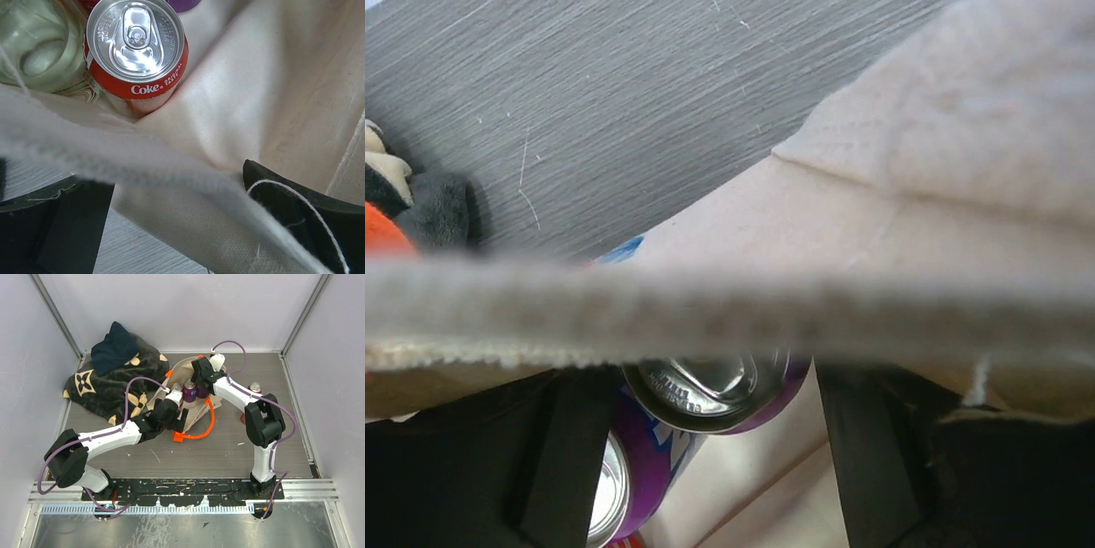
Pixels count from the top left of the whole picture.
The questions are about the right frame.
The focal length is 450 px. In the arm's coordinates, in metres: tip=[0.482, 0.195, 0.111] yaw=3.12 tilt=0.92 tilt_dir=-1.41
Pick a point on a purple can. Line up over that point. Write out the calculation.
Purple can: pixel (707, 395)
Where the gripper would land: (762, 315)
Gap right in the image ≈ 0.002 m
Gap up in the image ≈ -0.016 m
Image right, in the arm's axes = (cos(yaw), sin(yaw)) = (cos(3.12), sin(3.12)) = (-1.000, 0.022)
Image up, in the arm's axes = (-sin(yaw), cos(yaw)) = (-0.022, -1.000)
Move = gap right × image right + gap up × image up = 0.002 × (-1.000, 0.022) + (-0.016) × (-0.022, -1.000) = (-0.002, 0.016) m
Target = tip + move = (0.482, 0.195) + (-0.002, 0.016) = (0.480, 0.211) m
Length of the move = √((-0.002)² + 0.016²) = 0.016 m
Already lined up (within 0.02 m)? 0.016 < 0.02, so yes
